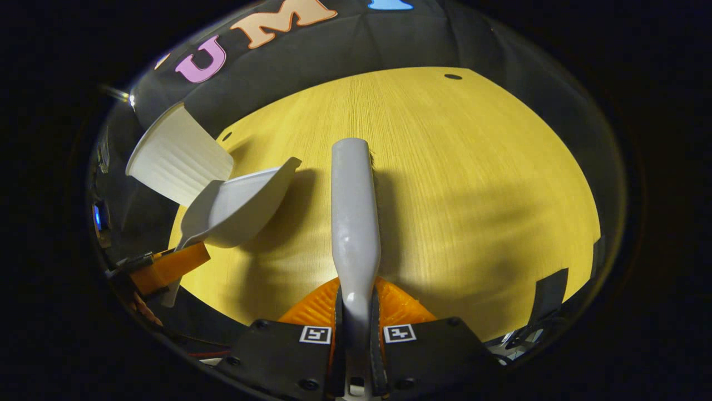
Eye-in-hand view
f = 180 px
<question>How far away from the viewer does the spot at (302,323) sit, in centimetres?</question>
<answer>The spot at (302,323) sits 8.0 centimeters from the camera.</answer>
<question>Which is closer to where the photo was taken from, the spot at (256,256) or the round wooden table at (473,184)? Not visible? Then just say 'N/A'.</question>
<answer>Looking at the spot at (256,256) and the round wooden table at (473,184), the camera sits closer to the round wooden table at (473,184).</answer>
